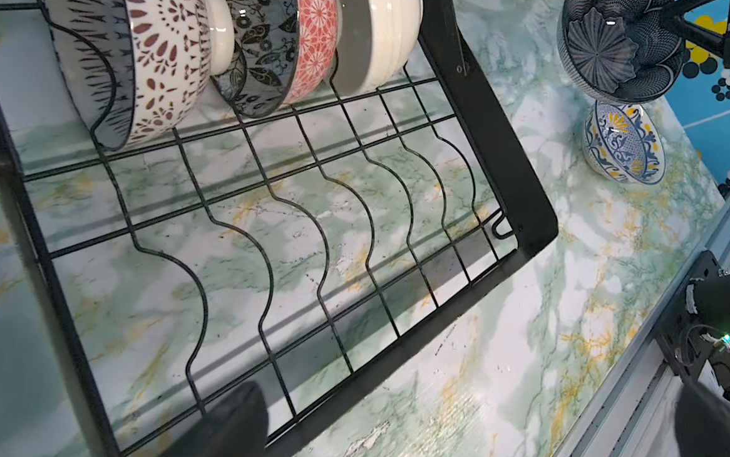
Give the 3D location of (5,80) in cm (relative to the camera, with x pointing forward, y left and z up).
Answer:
(26.5, 18.4, 7.6)

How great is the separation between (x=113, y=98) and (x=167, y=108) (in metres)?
0.063

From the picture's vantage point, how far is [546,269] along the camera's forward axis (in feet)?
1.289

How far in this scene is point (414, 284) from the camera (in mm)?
330

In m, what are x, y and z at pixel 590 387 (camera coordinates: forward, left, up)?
(0.374, -0.209, -0.138)

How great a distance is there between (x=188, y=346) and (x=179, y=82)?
13.3cm

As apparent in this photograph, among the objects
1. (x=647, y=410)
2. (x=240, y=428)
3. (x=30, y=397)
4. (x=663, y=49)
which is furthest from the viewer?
(x=647, y=410)

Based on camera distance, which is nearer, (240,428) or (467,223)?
(240,428)

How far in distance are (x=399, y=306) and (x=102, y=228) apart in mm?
181

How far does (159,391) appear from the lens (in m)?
0.257

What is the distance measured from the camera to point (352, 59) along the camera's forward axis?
0.925 feet

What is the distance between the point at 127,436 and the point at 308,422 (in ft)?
0.276

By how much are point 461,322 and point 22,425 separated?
246 mm

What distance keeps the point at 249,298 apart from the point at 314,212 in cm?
6.6

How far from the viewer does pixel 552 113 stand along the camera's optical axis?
46.9 cm

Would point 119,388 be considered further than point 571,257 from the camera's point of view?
No

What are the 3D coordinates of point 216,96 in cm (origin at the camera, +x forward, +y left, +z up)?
(30.8, 9.6, 8.6)

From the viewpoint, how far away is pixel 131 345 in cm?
25.8

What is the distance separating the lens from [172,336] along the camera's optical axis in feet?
0.870

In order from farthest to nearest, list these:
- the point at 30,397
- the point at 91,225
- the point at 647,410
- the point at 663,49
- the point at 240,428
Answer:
1. the point at 647,410
2. the point at 663,49
3. the point at 91,225
4. the point at 30,397
5. the point at 240,428

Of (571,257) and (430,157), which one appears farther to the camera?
(571,257)

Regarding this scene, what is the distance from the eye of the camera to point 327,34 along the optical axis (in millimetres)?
242

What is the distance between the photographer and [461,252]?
0.354 metres
